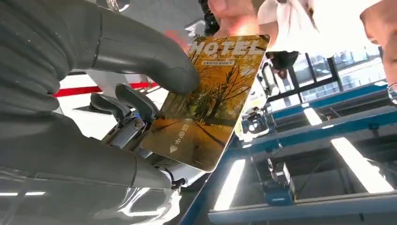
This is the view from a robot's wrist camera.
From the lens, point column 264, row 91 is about 1.9 m away.
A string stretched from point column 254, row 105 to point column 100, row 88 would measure 1.3 m.
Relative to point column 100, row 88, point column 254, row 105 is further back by 0.6 m.
